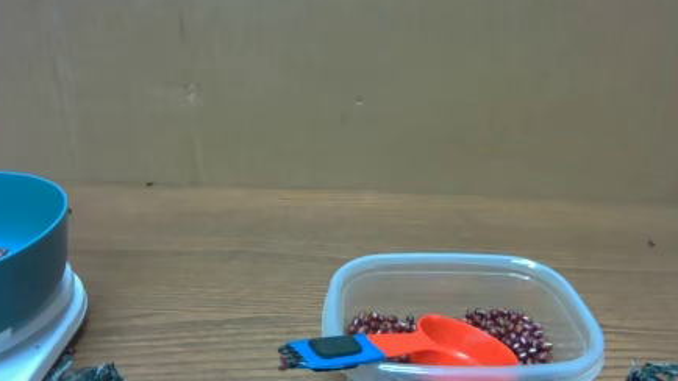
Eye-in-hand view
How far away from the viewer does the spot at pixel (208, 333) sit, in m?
Looks like 0.386 m.
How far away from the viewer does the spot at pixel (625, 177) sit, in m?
Looks like 0.610 m.
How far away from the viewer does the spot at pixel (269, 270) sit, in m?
Looks like 0.467 m.
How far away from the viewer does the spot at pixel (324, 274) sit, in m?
Looks like 0.463 m.
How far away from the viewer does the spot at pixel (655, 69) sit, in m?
Looks like 0.558 m.
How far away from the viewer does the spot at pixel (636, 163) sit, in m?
Looks like 0.603 m.
